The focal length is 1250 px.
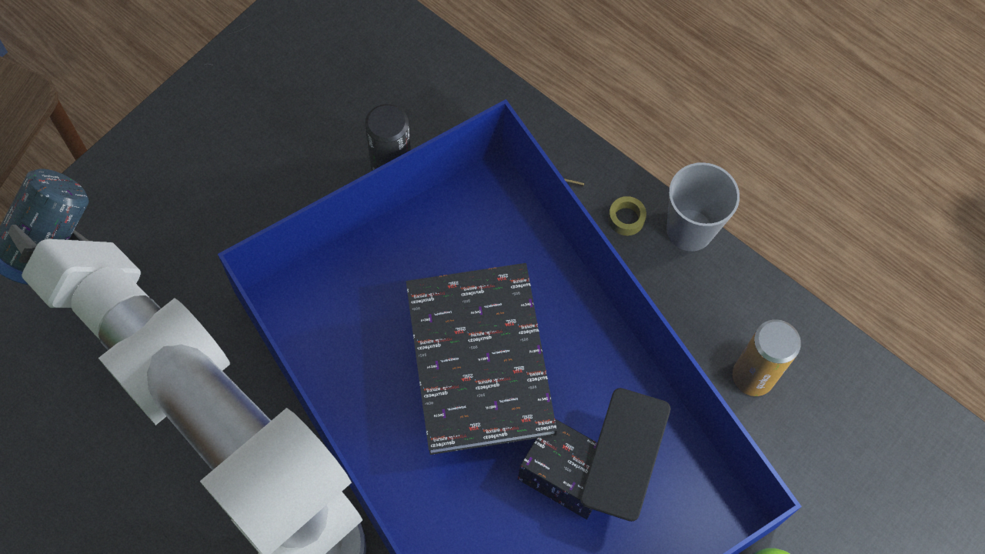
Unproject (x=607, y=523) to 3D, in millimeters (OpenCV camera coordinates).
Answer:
(135, 290, 1471)

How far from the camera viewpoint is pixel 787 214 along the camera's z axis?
8.468 ft

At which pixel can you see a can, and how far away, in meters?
[766, 357], 1.419 meters

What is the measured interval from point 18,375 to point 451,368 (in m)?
0.534

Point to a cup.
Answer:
(699, 204)

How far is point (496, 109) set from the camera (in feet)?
5.095

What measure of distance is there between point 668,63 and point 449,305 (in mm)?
1386

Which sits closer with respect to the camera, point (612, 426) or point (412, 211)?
point (612, 426)

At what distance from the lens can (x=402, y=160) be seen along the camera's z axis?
1522mm

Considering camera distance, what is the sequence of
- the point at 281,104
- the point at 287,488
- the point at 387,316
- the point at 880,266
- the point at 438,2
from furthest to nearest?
the point at 438,2
the point at 880,266
the point at 281,104
the point at 387,316
the point at 287,488

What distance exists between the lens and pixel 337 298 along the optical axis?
1571 mm

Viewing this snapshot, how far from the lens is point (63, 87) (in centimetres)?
265.3

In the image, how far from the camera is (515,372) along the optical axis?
4.773ft

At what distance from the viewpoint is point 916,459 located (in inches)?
59.58

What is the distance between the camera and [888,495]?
1.495 m

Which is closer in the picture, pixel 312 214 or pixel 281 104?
pixel 312 214

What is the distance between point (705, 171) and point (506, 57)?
1228 millimetres

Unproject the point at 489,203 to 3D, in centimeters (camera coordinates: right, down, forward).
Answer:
(-0.4, -9.5, 162.8)

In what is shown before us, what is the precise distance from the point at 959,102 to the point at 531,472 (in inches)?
66.95
